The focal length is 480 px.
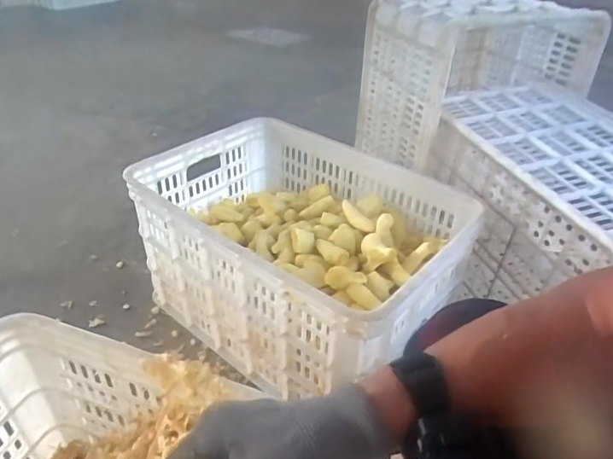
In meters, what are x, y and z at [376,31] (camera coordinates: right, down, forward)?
(0.155, -0.436, 1.052)

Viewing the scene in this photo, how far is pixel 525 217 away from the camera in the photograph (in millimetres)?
726

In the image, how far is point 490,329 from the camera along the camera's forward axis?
30.0 cm

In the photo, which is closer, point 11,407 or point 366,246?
point 11,407

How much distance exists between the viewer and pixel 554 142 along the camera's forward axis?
2.691 ft

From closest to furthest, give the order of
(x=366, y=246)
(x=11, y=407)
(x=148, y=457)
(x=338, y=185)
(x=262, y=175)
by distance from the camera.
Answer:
(x=148, y=457) < (x=11, y=407) < (x=366, y=246) < (x=338, y=185) < (x=262, y=175)

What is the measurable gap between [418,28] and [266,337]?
674 millimetres

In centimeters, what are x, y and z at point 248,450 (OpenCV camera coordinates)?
(-2.8, 10.8, 23.3)

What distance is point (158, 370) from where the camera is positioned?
484 mm

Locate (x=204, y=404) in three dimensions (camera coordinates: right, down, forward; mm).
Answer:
(-102, 175, 478)

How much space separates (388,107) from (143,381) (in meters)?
0.77

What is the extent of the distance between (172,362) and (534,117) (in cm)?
79.9

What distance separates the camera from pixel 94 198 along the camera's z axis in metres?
1.34

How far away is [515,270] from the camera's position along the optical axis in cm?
79.3

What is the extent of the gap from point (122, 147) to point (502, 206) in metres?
1.19

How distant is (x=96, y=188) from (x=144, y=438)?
1022 mm

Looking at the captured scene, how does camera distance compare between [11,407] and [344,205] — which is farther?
[344,205]

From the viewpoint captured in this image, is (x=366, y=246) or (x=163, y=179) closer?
(x=366, y=246)

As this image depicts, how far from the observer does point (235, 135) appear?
1.03 m

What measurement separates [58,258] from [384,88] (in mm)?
843

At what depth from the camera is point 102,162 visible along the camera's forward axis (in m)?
1.40

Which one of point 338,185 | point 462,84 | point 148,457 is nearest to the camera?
point 148,457

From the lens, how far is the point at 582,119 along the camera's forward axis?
900 mm
